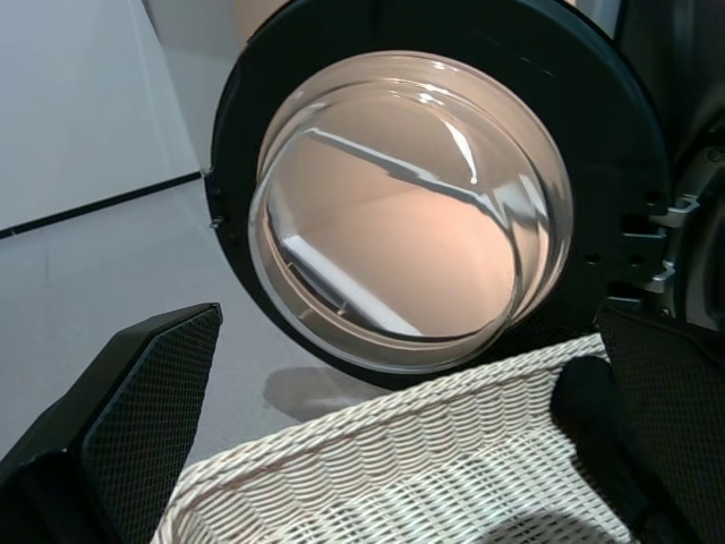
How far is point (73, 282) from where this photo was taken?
3.898 feet

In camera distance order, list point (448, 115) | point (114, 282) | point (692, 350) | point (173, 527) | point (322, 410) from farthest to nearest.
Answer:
point (114, 282), point (322, 410), point (448, 115), point (173, 527), point (692, 350)

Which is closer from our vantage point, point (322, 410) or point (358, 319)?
point (358, 319)

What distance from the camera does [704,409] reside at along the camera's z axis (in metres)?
0.076

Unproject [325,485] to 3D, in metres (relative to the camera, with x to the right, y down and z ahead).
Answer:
(-0.020, 0.126, 0.264)

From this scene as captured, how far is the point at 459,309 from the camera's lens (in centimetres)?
39.5

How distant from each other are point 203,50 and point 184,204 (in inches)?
23.03

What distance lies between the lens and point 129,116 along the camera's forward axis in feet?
4.857

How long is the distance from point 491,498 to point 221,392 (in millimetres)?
622

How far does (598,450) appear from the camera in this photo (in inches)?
12.35

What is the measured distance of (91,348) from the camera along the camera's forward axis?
965 mm

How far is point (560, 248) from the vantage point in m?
0.352

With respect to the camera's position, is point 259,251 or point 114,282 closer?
point 259,251

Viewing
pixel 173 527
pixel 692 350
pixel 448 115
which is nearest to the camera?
pixel 692 350

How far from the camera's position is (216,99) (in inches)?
45.78

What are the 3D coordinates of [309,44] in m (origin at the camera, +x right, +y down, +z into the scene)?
(-0.038, -0.175, 0.338)

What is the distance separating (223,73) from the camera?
103.9cm

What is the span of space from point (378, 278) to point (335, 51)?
192mm

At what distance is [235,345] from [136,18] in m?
1.104

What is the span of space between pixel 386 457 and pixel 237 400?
580 millimetres

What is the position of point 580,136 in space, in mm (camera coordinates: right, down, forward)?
(154, -96, 309)

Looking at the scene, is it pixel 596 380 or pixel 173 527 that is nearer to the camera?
pixel 173 527

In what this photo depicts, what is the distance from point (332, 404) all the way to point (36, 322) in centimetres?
79.1
